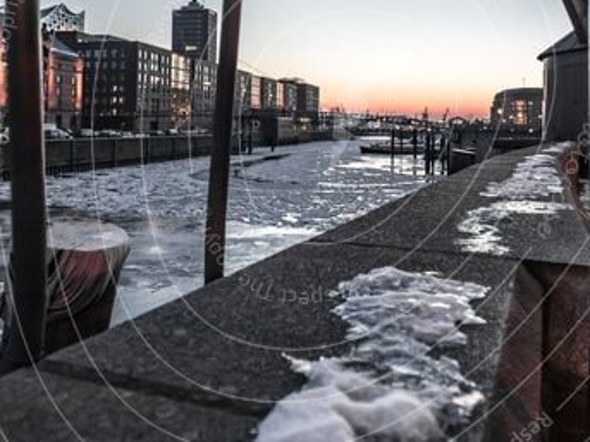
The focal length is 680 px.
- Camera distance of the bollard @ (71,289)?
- Approximately 1.35 m.
